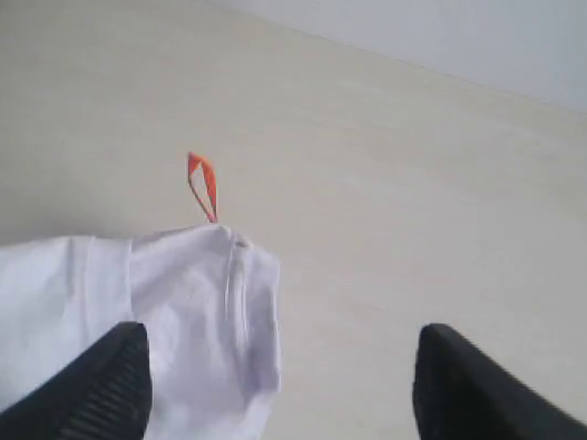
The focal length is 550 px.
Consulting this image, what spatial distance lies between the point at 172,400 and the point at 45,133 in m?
0.20

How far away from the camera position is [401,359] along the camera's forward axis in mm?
339

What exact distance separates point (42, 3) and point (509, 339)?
43.9 centimetres

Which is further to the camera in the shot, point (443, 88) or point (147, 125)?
point (443, 88)

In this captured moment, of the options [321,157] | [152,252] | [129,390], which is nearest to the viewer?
[129,390]

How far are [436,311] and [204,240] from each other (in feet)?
0.52

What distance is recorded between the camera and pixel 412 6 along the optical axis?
0.46 metres

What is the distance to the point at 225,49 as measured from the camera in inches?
18.43

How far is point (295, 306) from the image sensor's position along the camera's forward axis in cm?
34.2

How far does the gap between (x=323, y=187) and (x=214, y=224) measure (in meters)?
0.09

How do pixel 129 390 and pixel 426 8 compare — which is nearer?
pixel 129 390

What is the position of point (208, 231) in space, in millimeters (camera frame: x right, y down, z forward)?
(-54, 7, 350)

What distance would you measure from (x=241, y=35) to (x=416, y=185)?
0.20 meters

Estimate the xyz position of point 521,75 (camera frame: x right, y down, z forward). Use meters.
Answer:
(0.206, -0.131, 0.502)

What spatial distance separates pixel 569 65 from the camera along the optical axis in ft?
1.59

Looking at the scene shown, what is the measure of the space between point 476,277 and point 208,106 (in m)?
0.23

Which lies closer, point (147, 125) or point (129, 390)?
point (129, 390)

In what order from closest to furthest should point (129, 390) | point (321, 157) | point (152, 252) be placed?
point (129, 390) < point (152, 252) < point (321, 157)

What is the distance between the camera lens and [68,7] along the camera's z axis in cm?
45.3

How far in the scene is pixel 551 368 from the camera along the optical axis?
364 millimetres

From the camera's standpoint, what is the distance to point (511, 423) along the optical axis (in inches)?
3.15

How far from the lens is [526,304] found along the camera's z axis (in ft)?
1.27

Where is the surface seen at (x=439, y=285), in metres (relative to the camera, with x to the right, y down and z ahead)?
(0.099, 0.045, 0.379)
